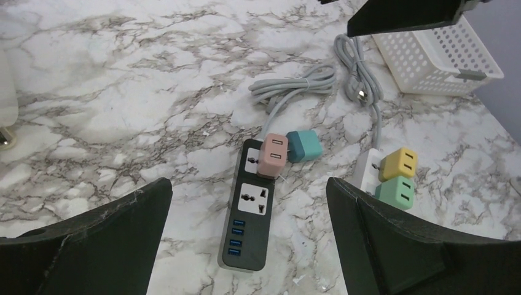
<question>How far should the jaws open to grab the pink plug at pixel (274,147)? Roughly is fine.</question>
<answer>0.03 m</answer>
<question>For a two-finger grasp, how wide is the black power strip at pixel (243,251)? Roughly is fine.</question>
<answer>0.05 m</answer>
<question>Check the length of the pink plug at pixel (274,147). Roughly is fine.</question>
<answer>0.05 m</answer>
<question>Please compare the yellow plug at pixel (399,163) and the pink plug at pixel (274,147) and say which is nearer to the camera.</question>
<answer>the pink plug</answer>
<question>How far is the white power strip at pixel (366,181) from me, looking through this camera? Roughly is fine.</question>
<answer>0.38 m</answer>
